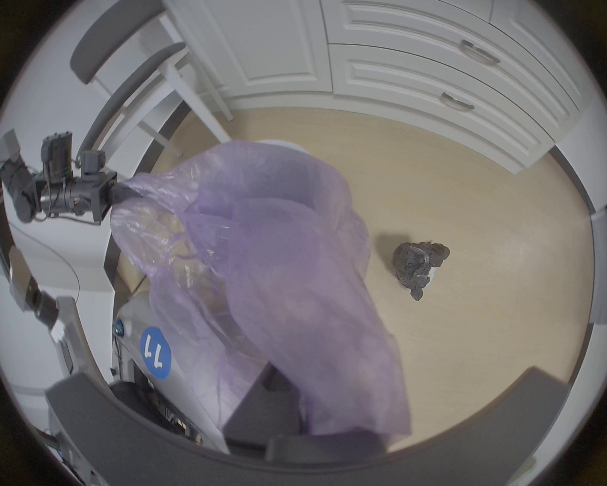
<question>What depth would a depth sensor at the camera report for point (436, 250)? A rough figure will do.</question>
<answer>Around 25 centimetres.</answer>
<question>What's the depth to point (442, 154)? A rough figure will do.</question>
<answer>I'd say 41 centimetres.</answer>
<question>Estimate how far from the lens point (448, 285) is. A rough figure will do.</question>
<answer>Roughly 34 centimetres from the viewpoint.</answer>
